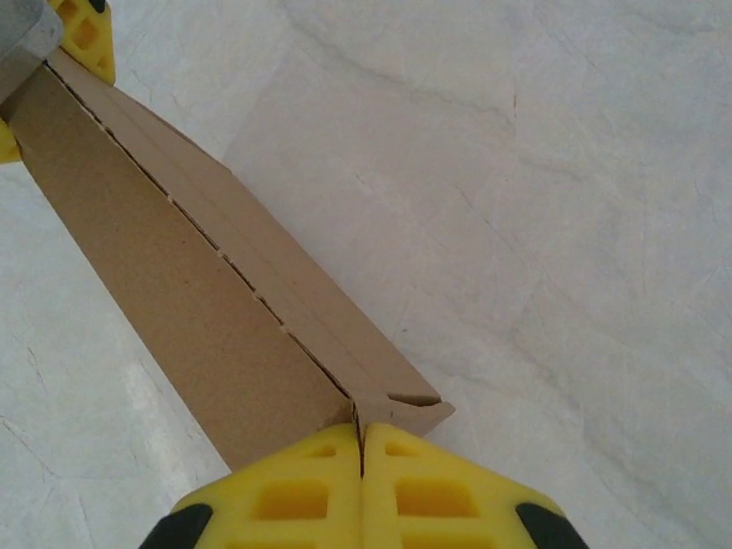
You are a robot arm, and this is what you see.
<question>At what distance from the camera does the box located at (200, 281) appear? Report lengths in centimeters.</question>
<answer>around 12.0 centimeters</answer>
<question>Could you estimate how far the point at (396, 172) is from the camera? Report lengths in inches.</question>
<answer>around 12.4 inches</answer>
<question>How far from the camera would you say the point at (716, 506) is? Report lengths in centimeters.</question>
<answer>around 25.0 centimeters</answer>
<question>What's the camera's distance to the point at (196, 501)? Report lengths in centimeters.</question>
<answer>around 6.5 centimeters</answer>
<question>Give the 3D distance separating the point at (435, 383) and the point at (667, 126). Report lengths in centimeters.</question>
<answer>around 21.9 centimeters</answer>
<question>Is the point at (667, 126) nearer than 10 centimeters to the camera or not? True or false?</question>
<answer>false</answer>
